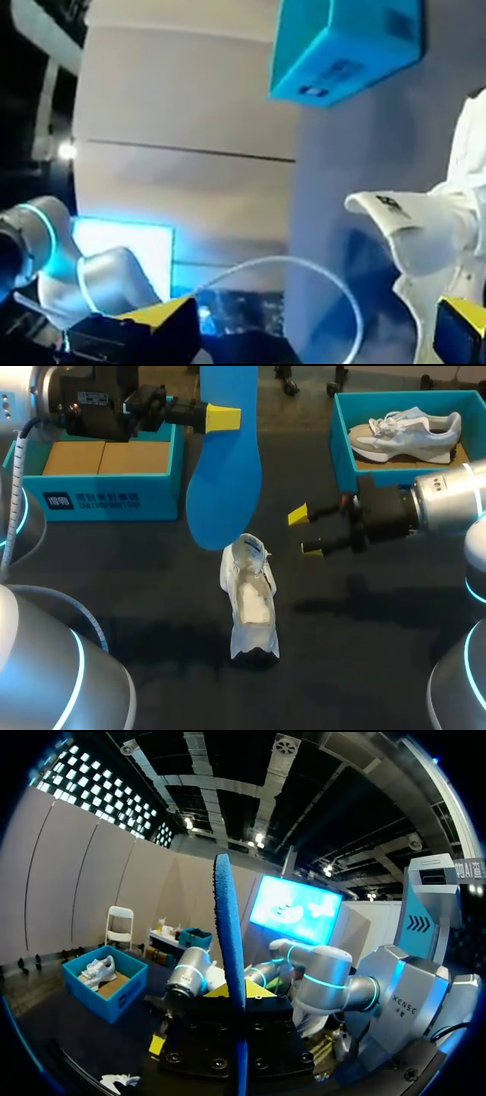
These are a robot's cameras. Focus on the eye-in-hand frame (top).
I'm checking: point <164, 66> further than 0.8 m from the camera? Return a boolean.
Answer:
true
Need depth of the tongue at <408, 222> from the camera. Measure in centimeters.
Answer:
16.9 cm from the camera.
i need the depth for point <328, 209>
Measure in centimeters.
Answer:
I'd say 69.0 cm.
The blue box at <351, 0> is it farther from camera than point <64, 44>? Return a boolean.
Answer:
false
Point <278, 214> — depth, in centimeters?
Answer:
205.7 cm.
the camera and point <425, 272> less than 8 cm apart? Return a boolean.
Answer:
false
